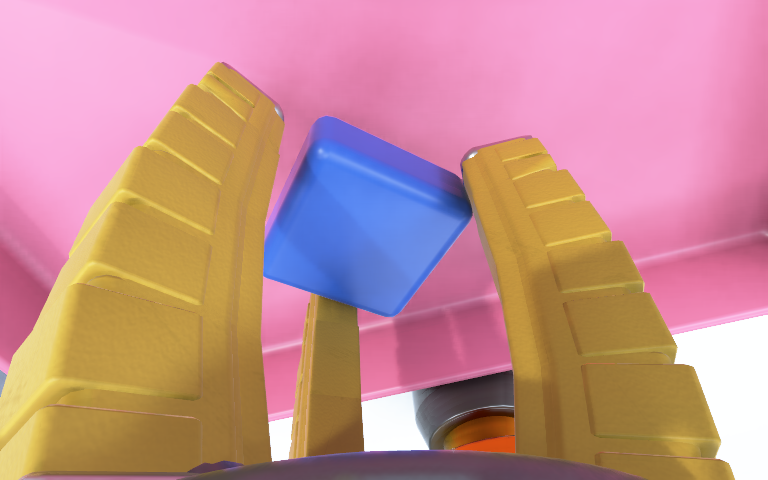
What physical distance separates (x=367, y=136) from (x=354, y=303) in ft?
0.170

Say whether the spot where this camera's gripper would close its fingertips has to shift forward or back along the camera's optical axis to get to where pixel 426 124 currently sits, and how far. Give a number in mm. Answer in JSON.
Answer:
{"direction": "forward", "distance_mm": 38}

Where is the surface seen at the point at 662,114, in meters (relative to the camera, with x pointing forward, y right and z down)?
(0.177, 0.108, -0.049)

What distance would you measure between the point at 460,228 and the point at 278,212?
5.1cm

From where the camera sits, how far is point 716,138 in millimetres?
185

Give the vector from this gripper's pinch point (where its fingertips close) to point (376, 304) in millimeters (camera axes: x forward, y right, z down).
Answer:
(8, 5, 30)

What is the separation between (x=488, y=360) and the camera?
0.667 ft

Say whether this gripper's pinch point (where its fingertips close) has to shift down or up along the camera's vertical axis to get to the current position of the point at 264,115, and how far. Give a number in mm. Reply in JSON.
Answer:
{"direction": "up", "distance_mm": 19}

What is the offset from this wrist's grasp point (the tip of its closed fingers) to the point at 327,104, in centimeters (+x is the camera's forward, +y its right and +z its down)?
(3.1, -1.3, -3.9)

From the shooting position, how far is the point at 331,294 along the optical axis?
14.0 centimetres

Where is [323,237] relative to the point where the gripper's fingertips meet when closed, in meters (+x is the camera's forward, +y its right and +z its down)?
(-0.009, -0.009, 0.009)

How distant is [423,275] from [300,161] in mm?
50

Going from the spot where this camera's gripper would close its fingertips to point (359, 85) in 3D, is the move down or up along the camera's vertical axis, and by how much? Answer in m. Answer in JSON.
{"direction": "up", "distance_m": 0.045}

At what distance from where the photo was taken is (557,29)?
0.509ft

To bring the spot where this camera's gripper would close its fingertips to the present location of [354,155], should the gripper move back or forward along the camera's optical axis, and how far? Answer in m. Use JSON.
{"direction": "back", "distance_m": 0.021}

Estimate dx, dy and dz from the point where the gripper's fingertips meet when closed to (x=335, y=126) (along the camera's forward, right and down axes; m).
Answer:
(-0.015, -0.005, -0.020)

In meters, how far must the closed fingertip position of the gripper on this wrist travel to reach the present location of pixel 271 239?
0.027

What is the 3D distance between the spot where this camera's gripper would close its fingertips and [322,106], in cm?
5.2

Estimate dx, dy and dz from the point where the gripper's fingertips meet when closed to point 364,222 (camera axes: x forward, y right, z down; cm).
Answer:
(-1.1, 0.2, 0.5)

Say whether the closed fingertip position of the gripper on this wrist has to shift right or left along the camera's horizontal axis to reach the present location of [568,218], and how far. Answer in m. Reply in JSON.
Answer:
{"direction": "right", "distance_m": 0.046}
